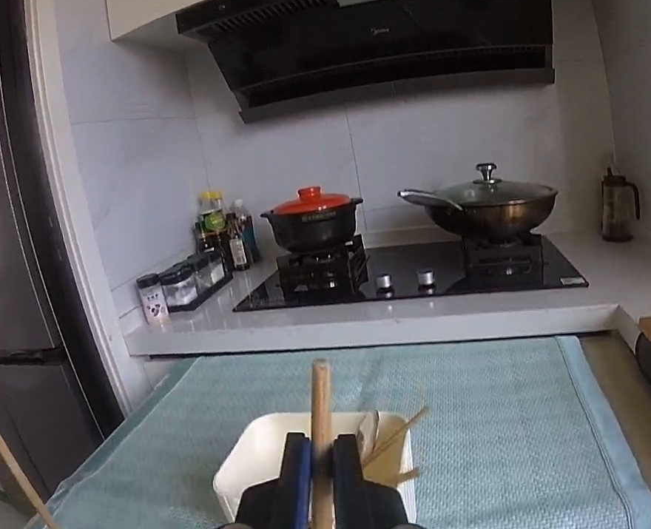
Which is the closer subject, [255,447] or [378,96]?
[255,447]

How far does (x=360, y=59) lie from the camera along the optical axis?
110.5 centimetres

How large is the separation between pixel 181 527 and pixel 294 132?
114.2cm

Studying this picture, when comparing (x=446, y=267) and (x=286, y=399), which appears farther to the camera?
(x=446, y=267)

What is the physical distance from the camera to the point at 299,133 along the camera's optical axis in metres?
1.34

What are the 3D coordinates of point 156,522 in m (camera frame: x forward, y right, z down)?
(0.462, -0.208, 0.309)

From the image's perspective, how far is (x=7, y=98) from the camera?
79.9cm

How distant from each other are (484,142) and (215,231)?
82.5 centimetres

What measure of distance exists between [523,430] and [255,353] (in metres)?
0.55

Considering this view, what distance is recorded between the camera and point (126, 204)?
3.407ft

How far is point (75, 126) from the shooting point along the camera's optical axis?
2.860 ft

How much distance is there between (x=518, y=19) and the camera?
37.17 inches

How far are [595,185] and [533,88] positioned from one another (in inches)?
12.99

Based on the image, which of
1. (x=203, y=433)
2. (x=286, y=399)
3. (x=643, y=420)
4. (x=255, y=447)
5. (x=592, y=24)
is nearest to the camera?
(x=255, y=447)

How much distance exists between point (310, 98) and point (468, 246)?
0.59 m

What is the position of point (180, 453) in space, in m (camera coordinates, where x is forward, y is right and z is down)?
(0.603, -0.215, 0.274)

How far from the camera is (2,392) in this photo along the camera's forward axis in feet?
3.66

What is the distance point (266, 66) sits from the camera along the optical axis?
3.752 ft

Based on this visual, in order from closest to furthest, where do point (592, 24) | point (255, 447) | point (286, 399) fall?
point (255, 447)
point (286, 399)
point (592, 24)

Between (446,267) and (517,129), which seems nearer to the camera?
(446,267)

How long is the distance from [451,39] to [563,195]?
546mm

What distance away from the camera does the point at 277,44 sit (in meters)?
1.09

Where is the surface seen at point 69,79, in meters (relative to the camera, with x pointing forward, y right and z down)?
(0.848, -0.564, -0.436)
